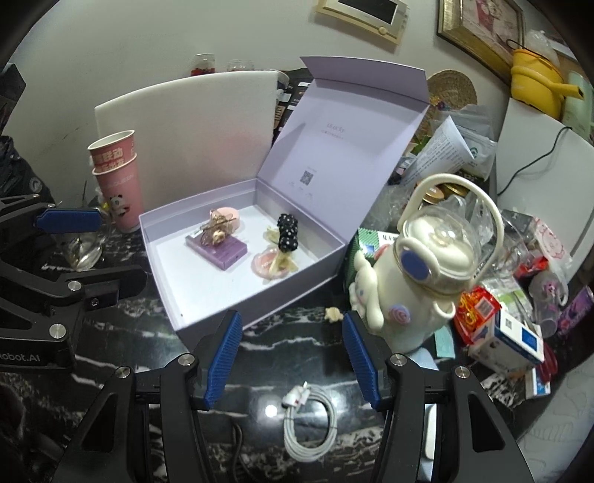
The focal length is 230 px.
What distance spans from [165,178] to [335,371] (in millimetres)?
404

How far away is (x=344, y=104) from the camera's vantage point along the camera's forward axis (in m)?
0.287

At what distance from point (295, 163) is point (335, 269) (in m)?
0.177

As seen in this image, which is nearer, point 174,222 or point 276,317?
point 276,317

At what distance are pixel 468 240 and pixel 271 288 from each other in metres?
0.192

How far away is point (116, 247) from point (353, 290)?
393 mm

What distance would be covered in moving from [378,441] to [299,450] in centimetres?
8.2

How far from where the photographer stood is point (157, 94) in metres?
0.250

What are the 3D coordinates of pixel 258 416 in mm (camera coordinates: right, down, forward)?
(-33, 158, 179)

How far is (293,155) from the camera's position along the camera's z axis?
13.61 inches

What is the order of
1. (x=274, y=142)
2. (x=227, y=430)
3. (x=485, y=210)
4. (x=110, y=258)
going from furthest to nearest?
(x=274, y=142)
(x=110, y=258)
(x=485, y=210)
(x=227, y=430)

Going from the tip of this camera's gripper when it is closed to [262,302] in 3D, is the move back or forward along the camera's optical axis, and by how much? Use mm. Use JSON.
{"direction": "forward", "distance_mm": 109}

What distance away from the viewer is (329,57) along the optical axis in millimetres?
247

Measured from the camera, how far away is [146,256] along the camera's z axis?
31.4 centimetres

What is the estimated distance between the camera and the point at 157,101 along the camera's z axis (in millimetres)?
258

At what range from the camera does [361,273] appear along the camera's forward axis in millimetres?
210

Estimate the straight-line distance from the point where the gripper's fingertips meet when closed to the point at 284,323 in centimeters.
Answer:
14.0

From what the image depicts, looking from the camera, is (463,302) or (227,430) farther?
(463,302)

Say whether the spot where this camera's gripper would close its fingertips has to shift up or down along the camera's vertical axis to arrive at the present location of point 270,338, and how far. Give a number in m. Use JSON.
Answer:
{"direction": "down", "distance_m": 0.059}

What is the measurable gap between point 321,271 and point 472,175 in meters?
0.363

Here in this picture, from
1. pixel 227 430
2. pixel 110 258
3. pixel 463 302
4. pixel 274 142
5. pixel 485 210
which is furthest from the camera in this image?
pixel 274 142

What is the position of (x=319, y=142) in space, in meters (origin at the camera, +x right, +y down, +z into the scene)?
(0.040, -0.168, 0.314)

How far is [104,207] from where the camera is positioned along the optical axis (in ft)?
1.220

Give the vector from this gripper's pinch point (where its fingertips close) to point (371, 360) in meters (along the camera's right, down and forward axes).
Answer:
(0.029, 0.004, -0.052)

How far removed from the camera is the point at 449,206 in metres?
0.245

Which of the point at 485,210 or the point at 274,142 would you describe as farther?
the point at 274,142

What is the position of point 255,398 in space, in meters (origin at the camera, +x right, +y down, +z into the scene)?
(-0.037, 0.144, 0.193)
